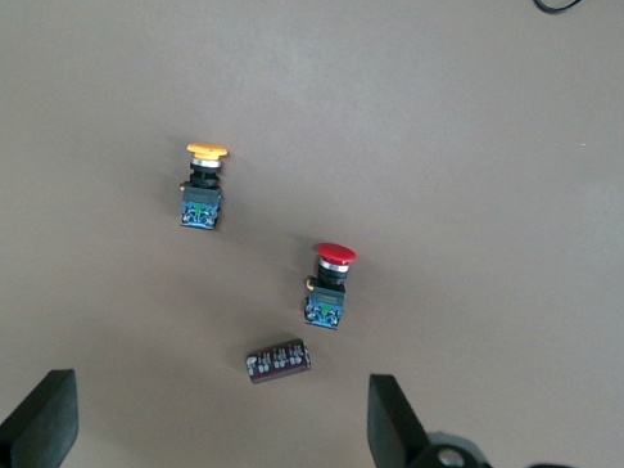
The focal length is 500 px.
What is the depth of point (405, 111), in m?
0.478
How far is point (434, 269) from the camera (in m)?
0.497
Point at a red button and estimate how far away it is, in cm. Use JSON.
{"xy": [338, 255], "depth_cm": 47.6}
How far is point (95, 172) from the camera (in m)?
0.507
